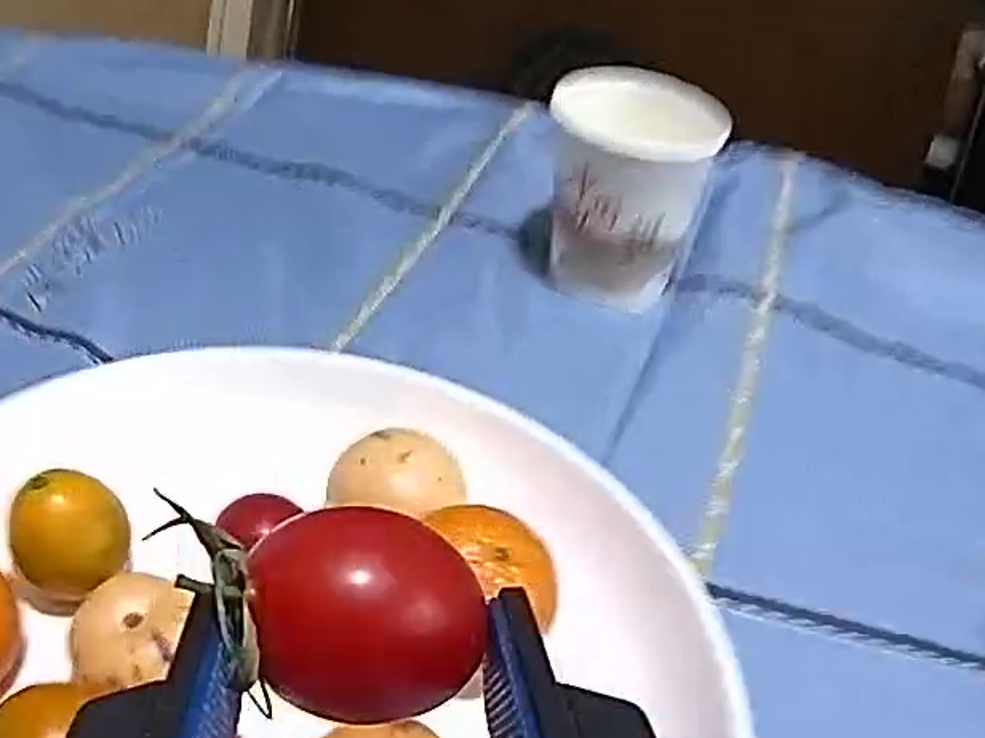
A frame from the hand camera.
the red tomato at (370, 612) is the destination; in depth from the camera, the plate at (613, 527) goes closer
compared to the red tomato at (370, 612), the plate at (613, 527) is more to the right in this shot.
